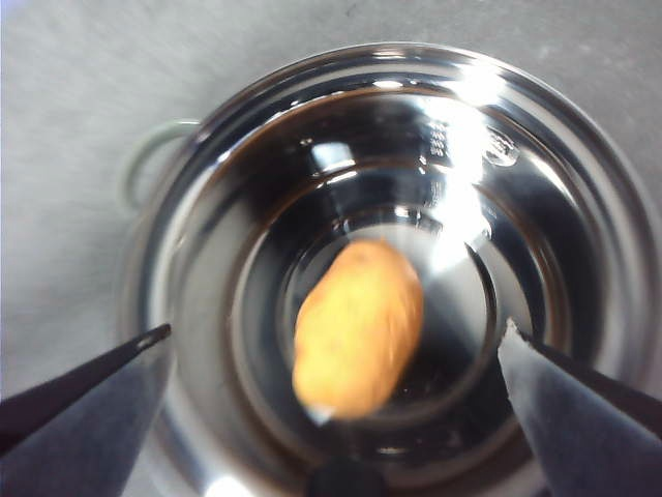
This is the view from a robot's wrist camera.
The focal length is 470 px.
**The orange-brown potato less wide than 30 millimetres? Reply YES or NO.**
NO.

**Where along the depth axis is the orange-brown potato, counting from the camera?**
225 millimetres.

**Looking at this picture, how long is the orange-brown potato?**
93 millimetres.

